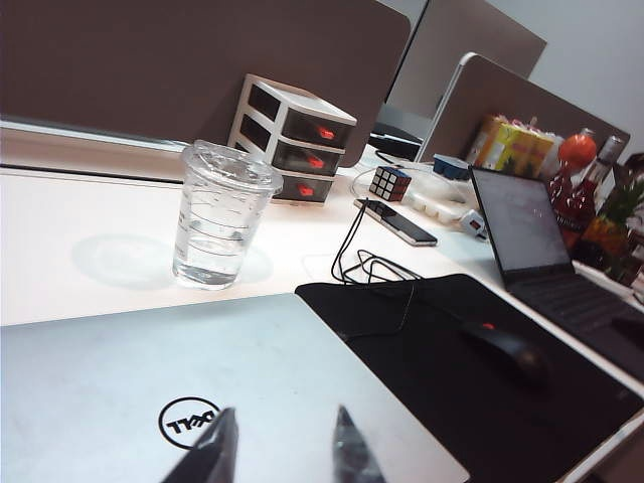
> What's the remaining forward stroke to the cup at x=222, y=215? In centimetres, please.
around 30.3 centimetres
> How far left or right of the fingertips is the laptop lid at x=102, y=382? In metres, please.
left by 0.132 metres
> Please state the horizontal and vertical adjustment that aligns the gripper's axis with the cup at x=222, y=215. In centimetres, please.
left by 9.0 centimetres / down by 9.7 centimetres
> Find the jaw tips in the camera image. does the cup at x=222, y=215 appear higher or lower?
higher
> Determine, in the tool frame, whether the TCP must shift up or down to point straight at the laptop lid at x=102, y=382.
down
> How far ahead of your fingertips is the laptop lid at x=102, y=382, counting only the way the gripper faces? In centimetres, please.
around 13.9 centimetres
